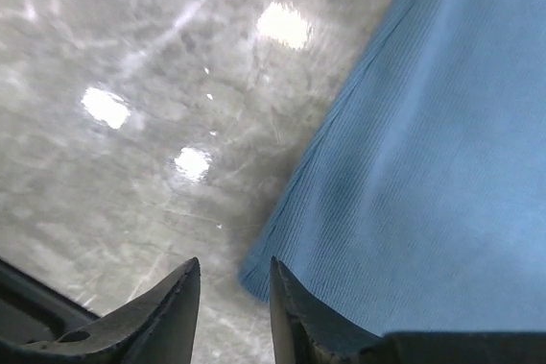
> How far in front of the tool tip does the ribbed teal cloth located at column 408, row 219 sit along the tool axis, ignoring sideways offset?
3.4 cm
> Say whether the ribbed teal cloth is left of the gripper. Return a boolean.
false
